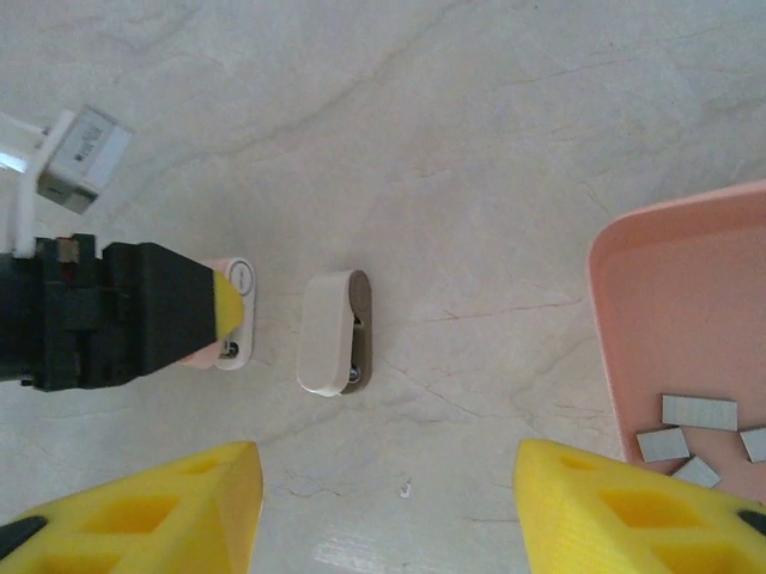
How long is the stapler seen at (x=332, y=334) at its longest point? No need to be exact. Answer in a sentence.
Judging from the image, the stapler seen at (x=332, y=334) is about 6 centimeters long.

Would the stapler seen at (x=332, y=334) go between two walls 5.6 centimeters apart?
Yes

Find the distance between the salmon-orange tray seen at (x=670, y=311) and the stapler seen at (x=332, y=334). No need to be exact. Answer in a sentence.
The distance of the salmon-orange tray seen at (x=670, y=311) from the stapler seen at (x=332, y=334) is about 16 centimeters.

